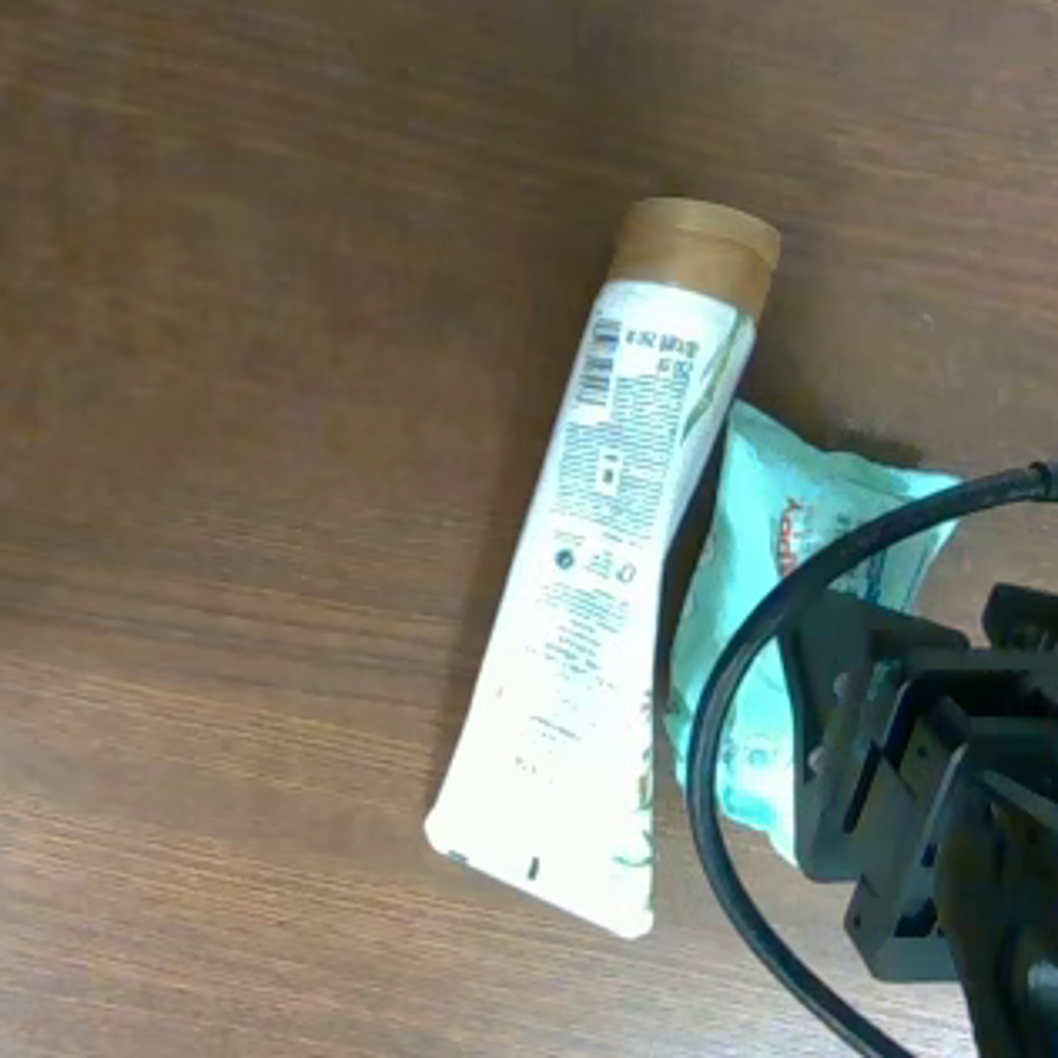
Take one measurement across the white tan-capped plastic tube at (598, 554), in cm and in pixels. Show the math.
Actual size ≈ 21.1 cm
Edges: (534, 895), (665, 201)
Apparent size = sqrt((665 - 534)^2 + (895 - 201)^2) = 706 px
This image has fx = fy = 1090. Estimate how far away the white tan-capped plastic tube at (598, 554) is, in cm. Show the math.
Depth = focal length * actual size / apparent size = 1090 * 21.1 / 706 = 32.6 cm
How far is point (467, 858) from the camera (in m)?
0.34
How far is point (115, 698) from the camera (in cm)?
35.3
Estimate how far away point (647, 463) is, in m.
0.31
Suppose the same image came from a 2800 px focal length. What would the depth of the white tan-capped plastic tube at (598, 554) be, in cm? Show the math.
Depth = focal length * actual size / apparent size = 2800 * 21.1 / 706 = 83.7 cm
